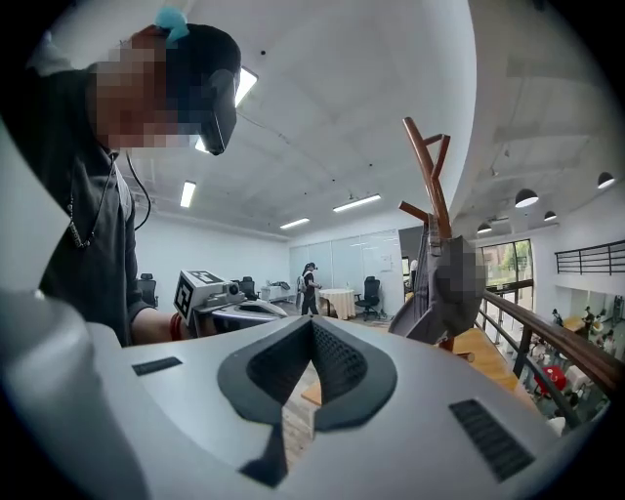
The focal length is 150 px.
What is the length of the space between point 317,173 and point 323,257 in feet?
8.459

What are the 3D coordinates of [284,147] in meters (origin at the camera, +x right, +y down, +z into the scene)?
(-0.548, -1.831, 2.426)

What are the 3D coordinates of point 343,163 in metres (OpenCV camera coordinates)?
(0.623, -1.789, 2.918)

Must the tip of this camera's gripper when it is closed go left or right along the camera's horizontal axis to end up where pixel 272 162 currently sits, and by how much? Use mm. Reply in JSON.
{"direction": "left", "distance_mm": 854}

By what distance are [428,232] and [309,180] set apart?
367.1 centimetres

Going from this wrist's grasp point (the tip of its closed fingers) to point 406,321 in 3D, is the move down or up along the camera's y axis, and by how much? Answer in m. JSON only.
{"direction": "down", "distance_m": 0.101}

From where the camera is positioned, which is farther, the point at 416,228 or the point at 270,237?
the point at 270,237

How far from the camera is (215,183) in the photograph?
3.165 m

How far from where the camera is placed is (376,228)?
380.1 cm

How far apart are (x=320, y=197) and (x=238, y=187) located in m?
2.335

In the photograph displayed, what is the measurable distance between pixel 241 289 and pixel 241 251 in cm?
130.3

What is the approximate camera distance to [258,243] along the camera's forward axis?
511.7 cm

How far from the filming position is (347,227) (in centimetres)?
436.2

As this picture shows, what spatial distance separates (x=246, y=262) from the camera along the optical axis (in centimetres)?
471.5

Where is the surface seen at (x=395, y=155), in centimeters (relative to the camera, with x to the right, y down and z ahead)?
(165.9, -187.1, 255.0)

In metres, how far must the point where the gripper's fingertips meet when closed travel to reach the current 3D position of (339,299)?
3.535

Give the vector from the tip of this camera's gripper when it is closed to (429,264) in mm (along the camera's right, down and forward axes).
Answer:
(180, -27, 83)

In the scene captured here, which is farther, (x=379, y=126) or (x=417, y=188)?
(x=417, y=188)

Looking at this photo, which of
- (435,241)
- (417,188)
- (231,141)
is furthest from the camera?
(417,188)

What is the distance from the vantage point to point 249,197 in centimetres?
412.0

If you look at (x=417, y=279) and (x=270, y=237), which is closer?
(x=417, y=279)

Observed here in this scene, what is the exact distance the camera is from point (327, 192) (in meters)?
4.074

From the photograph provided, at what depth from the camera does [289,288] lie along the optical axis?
16.907ft

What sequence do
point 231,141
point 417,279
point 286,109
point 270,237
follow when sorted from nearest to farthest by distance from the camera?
1. point 417,279
2. point 286,109
3. point 231,141
4. point 270,237

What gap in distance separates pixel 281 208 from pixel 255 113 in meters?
3.388

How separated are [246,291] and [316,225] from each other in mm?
3144

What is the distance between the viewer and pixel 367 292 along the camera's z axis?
11.853 feet
